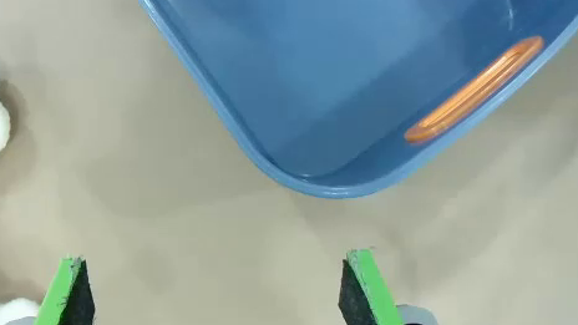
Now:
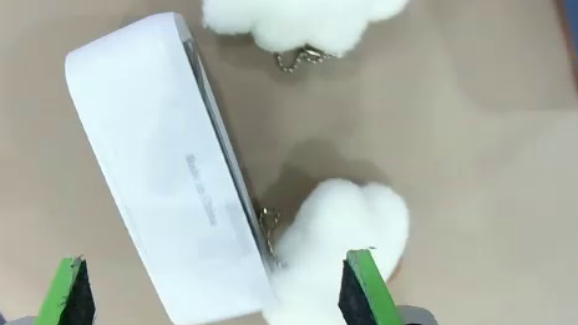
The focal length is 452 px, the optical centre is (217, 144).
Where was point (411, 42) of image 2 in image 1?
[45, 169]
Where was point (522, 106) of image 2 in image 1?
[183, 204]
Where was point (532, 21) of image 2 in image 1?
[175, 112]
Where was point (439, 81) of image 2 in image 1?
[76, 199]
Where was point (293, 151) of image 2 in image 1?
out of view
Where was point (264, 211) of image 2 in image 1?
out of view
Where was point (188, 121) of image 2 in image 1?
out of view
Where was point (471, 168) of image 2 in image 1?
[135, 280]
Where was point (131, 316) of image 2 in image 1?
out of view
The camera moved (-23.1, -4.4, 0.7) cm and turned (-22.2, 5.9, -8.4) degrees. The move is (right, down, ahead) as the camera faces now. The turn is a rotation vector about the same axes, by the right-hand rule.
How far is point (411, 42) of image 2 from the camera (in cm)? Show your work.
Match in image 1: (45, 169)
Lens distortion: too large to triangulate
Depth ≈ 22.7 cm
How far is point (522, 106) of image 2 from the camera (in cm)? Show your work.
Match in image 1: (183, 204)
Lens distortion: too large to triangulate
Depth ≈ 23.5 cm
